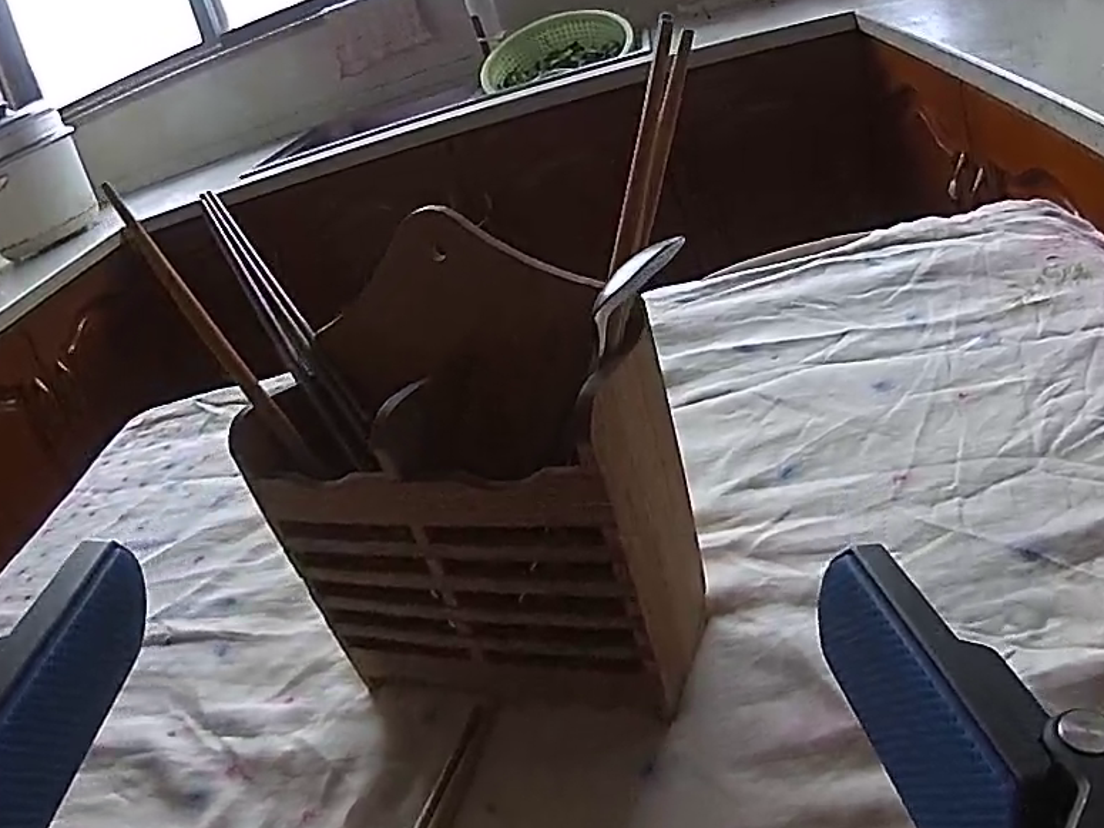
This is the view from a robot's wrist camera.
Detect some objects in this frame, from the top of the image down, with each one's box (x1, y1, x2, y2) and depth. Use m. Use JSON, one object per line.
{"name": "green plastic basket", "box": [480, 10, 634, 94], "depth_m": 1.746}
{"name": "wooden utensil holder", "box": [229, 331, 705, 718], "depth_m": 0.276}

